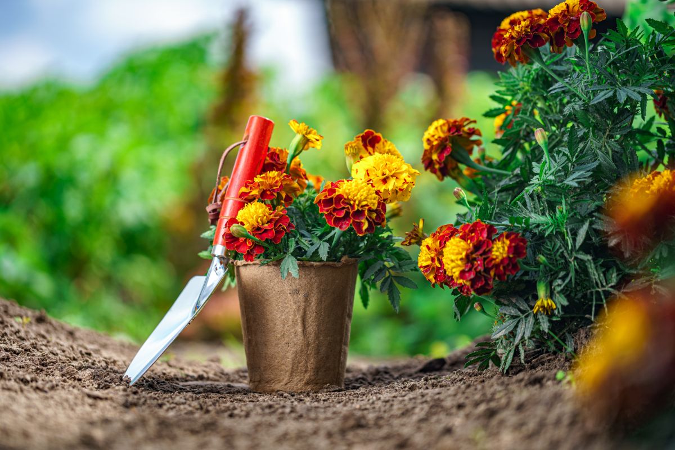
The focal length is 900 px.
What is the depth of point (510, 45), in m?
0.704
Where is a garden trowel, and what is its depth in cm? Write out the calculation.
Location: (219, 261)
Opposite edges: (129, 385), (269, 121)
Apparent size = √((269 - 129)² + (385 - 121)²) = 299 px
Actual size ≈ 25.4 cm
Depth = focal length · actual size / apparent size = 900 · 25.4 / 299 = 76.5 cm
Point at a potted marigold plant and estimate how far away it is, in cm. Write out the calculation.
Location: (314, 256)
Opposite edges: (272, 389), (359, 134)
Apparent size = √((359 - 272)² + (389 - 134)²) = 269 px
Actual size ≈ 22.6 cm
Depth = focal length · actual size / apparent size = 900 · 22.6 / 269 = 75.6 cm
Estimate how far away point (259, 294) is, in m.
0.758
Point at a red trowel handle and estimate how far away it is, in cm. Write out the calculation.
Location: (243, 172)
Opposite edges: (212, 253), (264, 118)
Apparent size = √((264 - 212)² + (253 - 118)²) = 145 px
Actual size ≈ 12.4 cm
Depth = focal length · actual size / apparent size = 900 · 12.4 / 145 = 77.0 cm
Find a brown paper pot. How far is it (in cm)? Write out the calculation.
Location: (296, 324)
Opposite edges: (288, 391), (303, 262)
Apparent size = √((303 - 288)² + (391 - 262)²) = 130 px
Actual size ≈ 10.9 cm
Depth = focal length · actual size / apparent size = 900 · 10.9 / 130 = 75.5 cm
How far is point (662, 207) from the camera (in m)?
0.624
